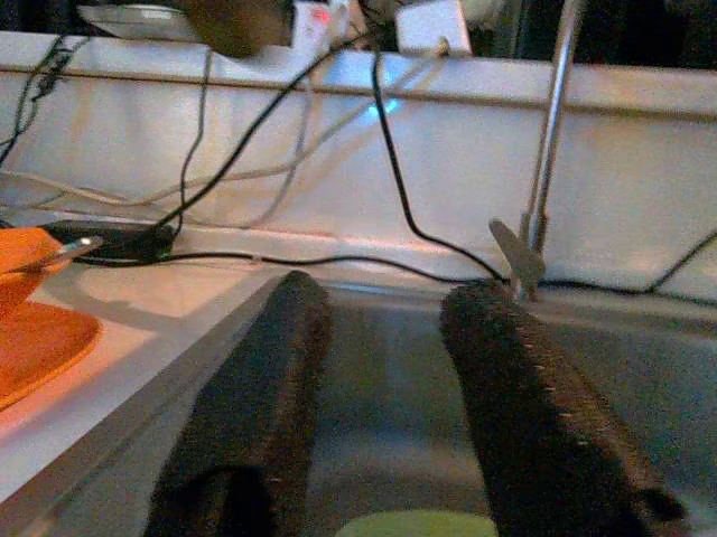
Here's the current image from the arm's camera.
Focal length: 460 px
Question: What is the distance between point [251, 368] and point [700, 388], measured point to point? (Unit: millimeters) No need to be exact. Tell me briefly.
Answer: Point [700, 388] lies at a distance from point [251, 368] of about 483 millimetres.

Question: What's the distance between point [25, 94] and point [310, 115]? (Unit: millimeters) No need to be exact. Tell me briefly.
Answer: The distance of point [25, 94] from point [310, 115] is about 341 millimetres.

Question: How far is point [39, 467] to point [575, 385]? (Unit: millimeters) No need to be exact. Tell me briefly.
Answer: The segment joining point [39, 467] and point [575, 385] has a length of 206 millimetres.

